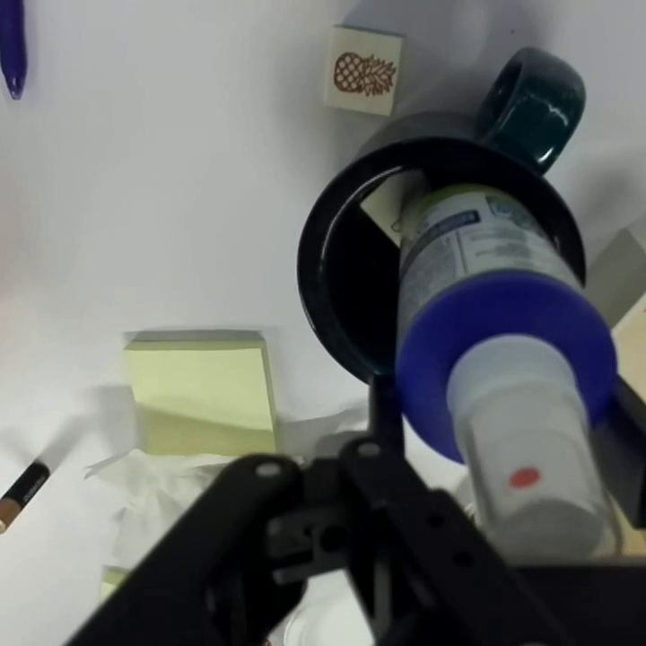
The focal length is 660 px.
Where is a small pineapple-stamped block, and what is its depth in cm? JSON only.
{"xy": [362, 73], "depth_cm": 26.8}
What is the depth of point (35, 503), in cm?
43.3
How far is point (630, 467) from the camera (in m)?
0.14
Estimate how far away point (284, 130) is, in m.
0.31
